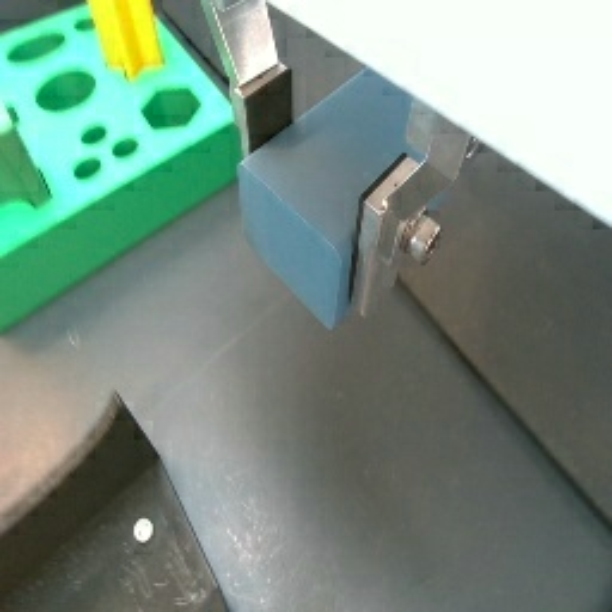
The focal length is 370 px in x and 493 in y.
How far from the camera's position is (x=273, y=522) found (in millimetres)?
233

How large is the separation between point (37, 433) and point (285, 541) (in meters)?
0.18

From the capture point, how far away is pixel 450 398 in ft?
0.89

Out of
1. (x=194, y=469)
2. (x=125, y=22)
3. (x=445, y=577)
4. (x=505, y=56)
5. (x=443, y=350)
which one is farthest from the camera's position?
(x=125, y=22)

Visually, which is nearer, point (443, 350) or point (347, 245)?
point (347, 245)

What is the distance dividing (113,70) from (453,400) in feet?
1.22

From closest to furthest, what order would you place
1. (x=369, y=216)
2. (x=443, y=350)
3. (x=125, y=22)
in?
(x=369, y=216)
(x=443, y=350)
(x=125, y=22)

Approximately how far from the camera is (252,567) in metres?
0.22

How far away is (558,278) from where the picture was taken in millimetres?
241

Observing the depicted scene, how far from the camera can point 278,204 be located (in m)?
0.12

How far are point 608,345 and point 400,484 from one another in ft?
0.47

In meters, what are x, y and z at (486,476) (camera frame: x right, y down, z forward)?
(0.125, 0.086, 0.247)

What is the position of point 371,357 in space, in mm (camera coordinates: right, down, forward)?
(55, 29, 283)

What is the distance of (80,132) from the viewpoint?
31.3 cm

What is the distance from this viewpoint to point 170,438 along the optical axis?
0.25 metres

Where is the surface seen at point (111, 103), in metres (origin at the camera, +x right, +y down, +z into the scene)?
(-0.168, -0.136, 0.331)

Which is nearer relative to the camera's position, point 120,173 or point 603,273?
point 603,273

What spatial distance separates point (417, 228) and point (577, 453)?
0.22m

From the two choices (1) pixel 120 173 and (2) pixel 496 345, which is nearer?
(2) pixel 496 345

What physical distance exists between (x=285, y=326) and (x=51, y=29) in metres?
0.35

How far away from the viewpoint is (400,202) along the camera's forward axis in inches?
3.95

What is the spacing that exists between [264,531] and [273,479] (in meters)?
0.03

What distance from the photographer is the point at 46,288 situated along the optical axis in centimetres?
29.1
